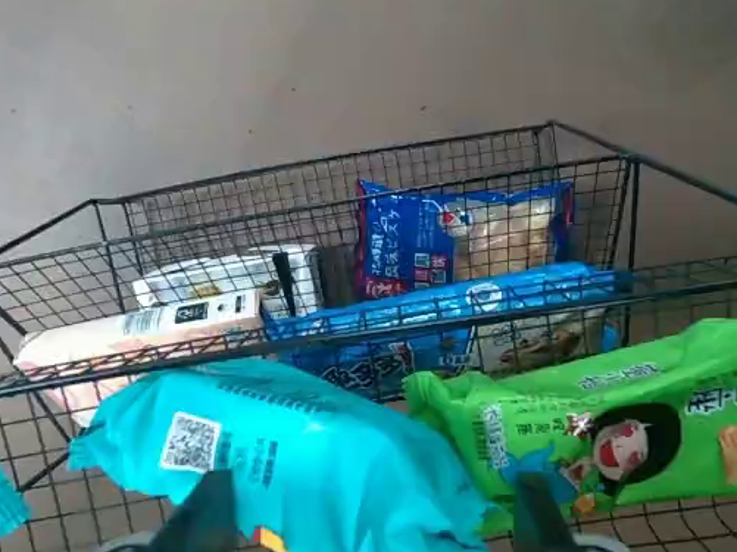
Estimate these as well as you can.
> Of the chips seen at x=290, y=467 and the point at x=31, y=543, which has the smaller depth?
chips seen at x=290, y=467
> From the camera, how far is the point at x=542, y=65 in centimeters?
51.5
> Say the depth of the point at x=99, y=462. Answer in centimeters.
16.5
